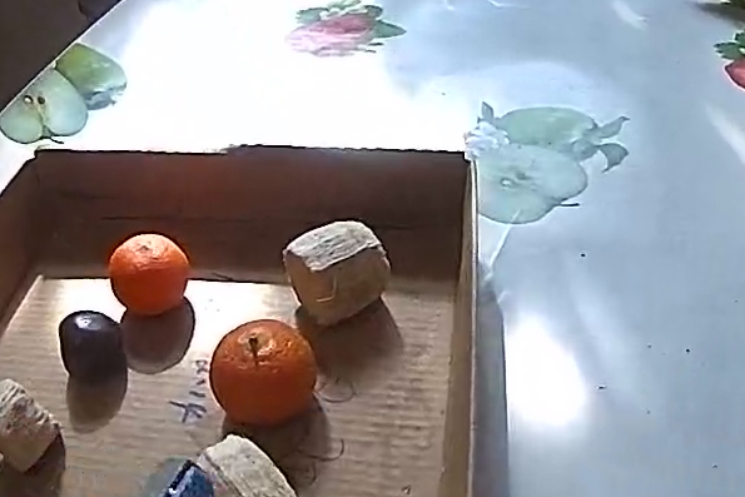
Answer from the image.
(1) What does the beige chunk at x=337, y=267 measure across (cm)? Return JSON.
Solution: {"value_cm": 3.5}
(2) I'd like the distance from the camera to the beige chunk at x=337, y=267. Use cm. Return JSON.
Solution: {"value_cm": 26.3}
